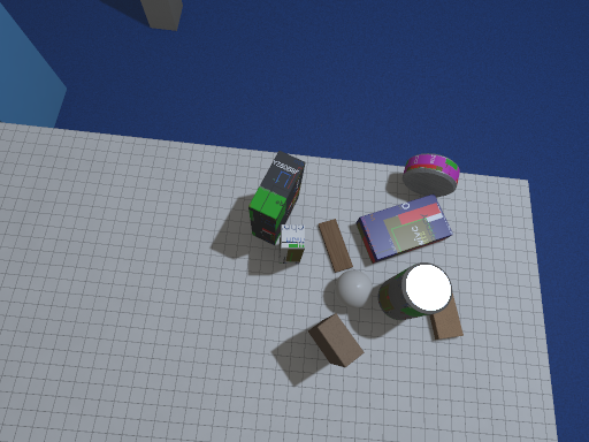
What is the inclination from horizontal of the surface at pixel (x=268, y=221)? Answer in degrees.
89
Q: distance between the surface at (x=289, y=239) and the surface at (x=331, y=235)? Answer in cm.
12.6
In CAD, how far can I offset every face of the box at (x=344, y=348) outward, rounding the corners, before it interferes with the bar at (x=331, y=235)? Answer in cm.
7.5
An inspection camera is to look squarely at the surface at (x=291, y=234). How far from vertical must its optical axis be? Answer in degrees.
0
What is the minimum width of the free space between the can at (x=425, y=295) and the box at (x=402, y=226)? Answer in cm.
3.1
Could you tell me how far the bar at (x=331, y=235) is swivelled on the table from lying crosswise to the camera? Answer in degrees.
72
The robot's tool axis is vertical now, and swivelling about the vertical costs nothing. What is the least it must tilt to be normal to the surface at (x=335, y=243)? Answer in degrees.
0
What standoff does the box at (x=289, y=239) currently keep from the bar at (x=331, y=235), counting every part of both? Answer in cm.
4.0
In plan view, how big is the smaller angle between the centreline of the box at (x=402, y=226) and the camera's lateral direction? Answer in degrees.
19
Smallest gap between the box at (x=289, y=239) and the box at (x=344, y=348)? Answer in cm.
9.3
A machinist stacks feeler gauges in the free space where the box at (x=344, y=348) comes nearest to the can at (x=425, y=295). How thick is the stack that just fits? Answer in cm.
8.3
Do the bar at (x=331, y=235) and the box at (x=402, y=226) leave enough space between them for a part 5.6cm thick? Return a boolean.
false
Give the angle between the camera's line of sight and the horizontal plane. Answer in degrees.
71
